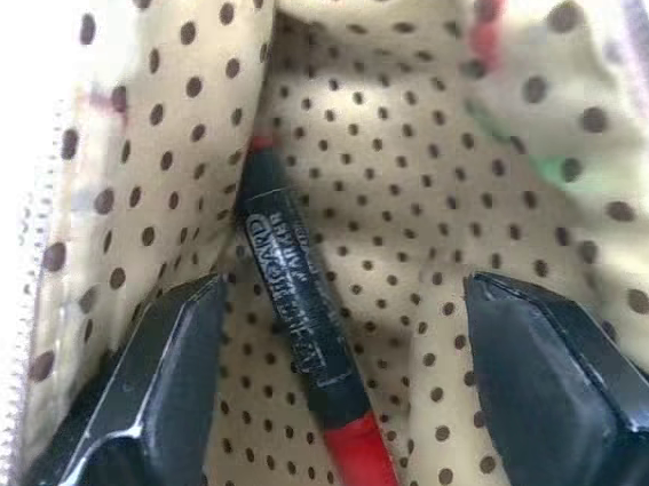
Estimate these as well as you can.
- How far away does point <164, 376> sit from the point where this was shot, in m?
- roughly 0.06 metres
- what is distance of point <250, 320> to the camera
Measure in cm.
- roughly 12 centimetres
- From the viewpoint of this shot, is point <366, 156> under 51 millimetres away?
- no
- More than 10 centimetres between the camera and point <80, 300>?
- no
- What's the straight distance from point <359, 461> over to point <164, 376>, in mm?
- roughly 65 millimetres
